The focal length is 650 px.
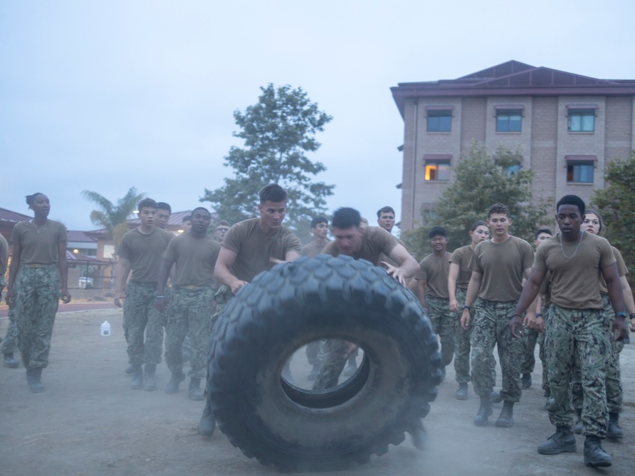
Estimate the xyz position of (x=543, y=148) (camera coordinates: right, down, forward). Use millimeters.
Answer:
(12442, -4946, 35592)

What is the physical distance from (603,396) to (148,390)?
188 inches

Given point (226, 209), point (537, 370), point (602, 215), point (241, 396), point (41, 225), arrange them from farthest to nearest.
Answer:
point (226, 209), point (602, 215), point (537, 370), point (41, 225), point (241, 396)

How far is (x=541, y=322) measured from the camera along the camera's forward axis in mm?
5930

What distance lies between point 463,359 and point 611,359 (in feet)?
7.59

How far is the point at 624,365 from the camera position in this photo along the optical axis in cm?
1053

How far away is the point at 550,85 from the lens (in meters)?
35.1

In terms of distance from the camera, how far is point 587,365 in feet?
15.7

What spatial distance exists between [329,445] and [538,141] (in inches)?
1358

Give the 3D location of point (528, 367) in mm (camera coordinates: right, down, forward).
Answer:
(2585, 1595, 7949)

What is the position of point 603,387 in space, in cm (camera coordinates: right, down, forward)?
(208, 108, 469)

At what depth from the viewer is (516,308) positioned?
573 cm

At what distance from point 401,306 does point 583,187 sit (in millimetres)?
34036

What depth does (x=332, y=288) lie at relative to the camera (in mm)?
3882

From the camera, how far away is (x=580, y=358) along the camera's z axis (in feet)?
16.0

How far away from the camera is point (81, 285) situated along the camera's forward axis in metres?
40.4

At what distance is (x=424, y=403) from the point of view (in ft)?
13.7

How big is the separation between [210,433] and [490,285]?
2.99 m

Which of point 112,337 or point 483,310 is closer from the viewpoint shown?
point 483,310

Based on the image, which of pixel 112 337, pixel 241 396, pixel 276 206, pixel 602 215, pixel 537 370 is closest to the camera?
pixel 241 396

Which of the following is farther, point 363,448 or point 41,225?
point 41,225

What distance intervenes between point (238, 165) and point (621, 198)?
1882 centimetres

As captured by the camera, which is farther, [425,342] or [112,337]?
[112,337]
